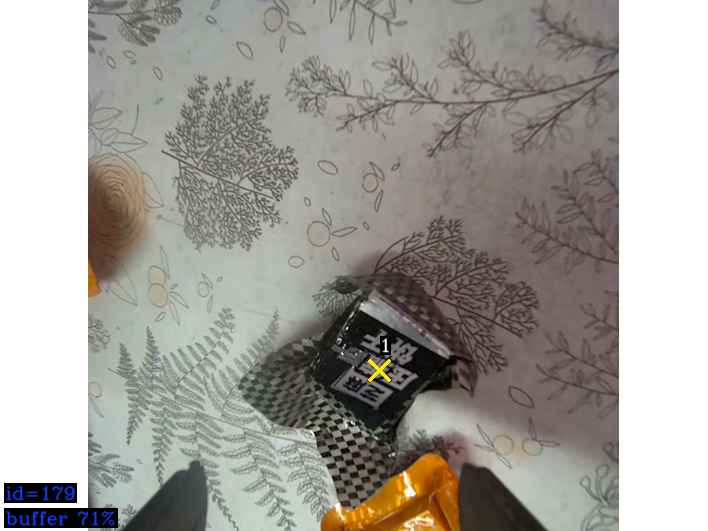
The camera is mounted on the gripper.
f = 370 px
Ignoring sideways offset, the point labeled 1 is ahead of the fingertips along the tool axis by 3 centimeters.
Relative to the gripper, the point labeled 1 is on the right.
